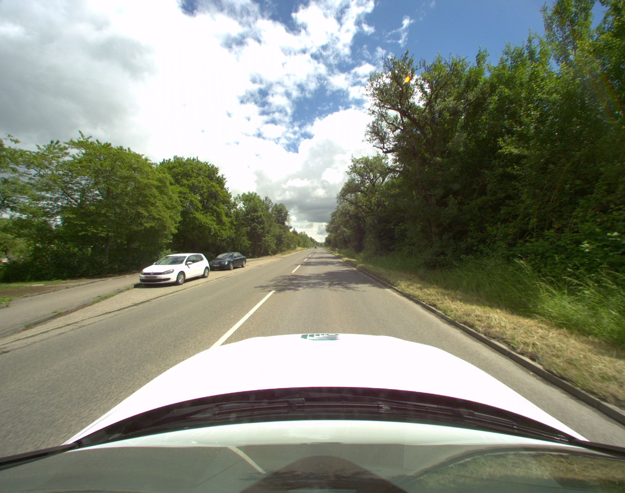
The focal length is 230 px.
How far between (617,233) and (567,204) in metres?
1.92

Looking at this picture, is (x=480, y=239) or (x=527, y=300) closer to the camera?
(x=527, y=300)

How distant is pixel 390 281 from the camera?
8.87 m

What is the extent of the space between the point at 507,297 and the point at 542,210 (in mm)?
3469

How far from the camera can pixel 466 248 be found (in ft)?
35.6

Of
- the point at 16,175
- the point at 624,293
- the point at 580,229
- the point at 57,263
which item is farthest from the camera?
the point at 57,263

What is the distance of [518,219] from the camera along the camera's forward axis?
7.84 metres

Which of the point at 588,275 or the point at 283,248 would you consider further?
the point at 283,248

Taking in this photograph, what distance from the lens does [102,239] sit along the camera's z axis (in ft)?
69.6

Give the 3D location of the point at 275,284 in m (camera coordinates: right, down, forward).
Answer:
(-1.74, 1.61, 9.73)

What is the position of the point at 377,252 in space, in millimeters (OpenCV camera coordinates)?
(5480, 668, 21248)

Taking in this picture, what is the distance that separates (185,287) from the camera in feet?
34.1

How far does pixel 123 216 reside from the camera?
77.5ft

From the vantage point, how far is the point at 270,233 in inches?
1852

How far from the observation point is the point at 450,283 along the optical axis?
841 centimetres

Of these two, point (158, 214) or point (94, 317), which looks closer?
point (94, 317)

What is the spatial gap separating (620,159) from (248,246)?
2053 inches

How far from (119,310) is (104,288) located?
14.7 ft

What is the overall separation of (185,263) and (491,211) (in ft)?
48.1

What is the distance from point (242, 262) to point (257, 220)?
22869 millimetres

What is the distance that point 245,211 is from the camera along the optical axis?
4618 centimetres

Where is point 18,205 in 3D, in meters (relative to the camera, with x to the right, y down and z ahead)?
(-19.18, -2.54, 15.05)

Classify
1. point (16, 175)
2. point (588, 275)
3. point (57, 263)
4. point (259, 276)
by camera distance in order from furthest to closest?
point (57, 263), point (16, 175), point (259, 276), point (588, 275)
